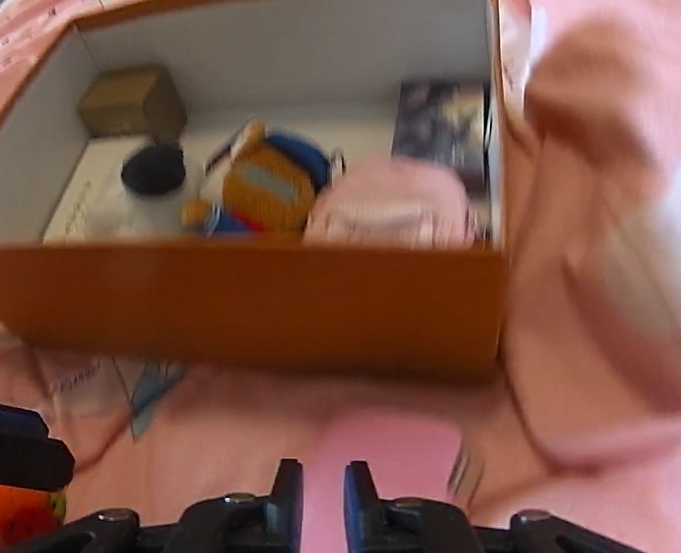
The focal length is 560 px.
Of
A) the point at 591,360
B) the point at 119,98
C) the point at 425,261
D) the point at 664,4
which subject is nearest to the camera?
the point at 425,261

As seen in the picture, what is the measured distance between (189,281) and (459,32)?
0.238m

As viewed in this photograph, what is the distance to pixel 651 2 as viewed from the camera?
0.279 metres

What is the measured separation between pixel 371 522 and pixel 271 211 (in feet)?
0.725

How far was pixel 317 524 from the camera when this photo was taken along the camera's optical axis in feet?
0.746

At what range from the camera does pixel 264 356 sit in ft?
0.948

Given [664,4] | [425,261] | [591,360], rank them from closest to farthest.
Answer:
[425,261] → [591,360] → [664,4]

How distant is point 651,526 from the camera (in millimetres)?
175

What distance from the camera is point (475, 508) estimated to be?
0.739 feet

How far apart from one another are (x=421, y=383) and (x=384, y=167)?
0.126 metres

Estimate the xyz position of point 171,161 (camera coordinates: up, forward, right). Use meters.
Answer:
(0.062, 0.292, -0.088)

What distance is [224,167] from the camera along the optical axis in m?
0.299

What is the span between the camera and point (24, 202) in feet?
1.125

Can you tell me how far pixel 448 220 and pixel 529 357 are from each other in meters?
0.081

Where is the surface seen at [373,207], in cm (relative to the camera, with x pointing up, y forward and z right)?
(3.6, 30.2, 1.7)

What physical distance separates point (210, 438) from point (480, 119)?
25.0cm

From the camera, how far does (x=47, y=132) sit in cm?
36.2

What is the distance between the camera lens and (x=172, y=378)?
0.315 metres

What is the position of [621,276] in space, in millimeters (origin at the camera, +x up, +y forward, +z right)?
(2, 223, 118)

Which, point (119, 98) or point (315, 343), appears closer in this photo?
point (315, 343)

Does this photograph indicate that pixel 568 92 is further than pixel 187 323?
Yes

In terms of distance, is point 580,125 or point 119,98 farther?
point 119,98

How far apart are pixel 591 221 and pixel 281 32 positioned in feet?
0.778
